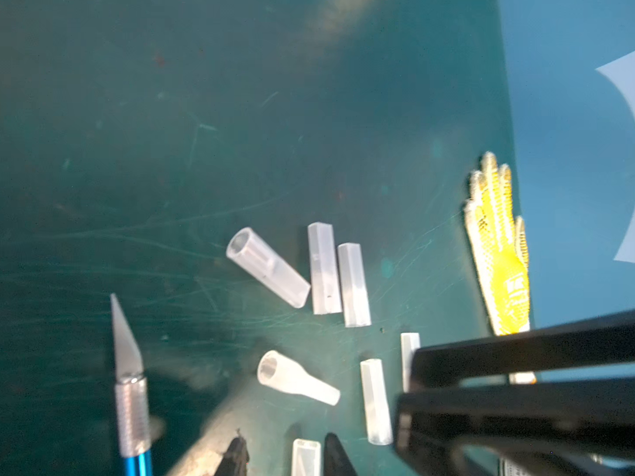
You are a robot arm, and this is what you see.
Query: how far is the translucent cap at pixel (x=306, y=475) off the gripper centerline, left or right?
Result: 8 millimeters right.
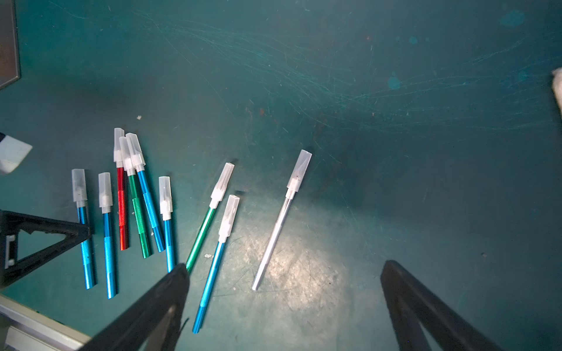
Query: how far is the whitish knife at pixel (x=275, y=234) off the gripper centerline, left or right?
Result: 7 millimeters left.
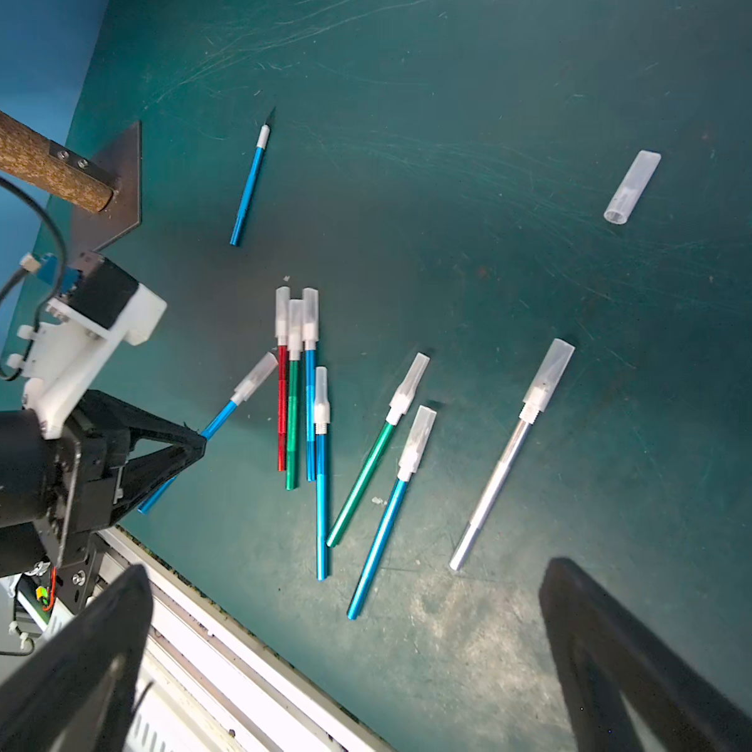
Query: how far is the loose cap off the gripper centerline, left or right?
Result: 170 millimeters right.
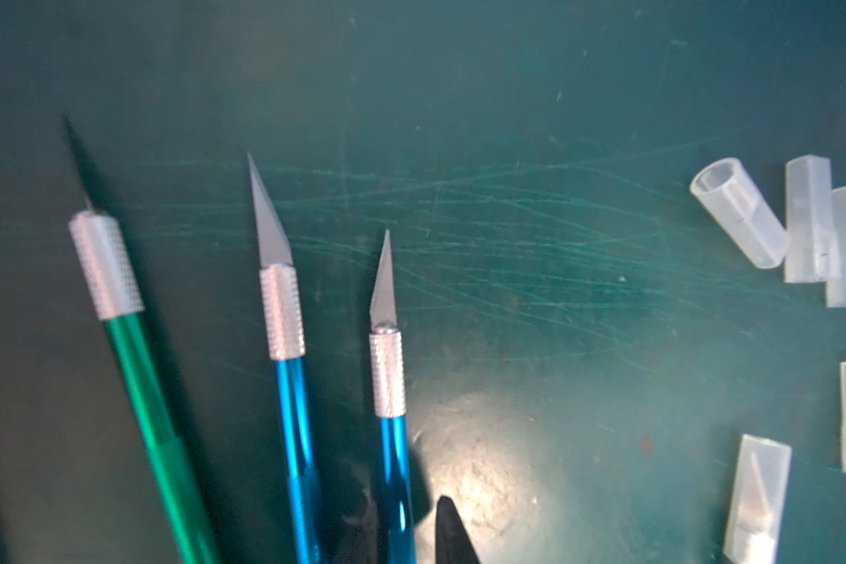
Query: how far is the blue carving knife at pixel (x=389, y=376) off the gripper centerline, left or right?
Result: 4 millimeters left.
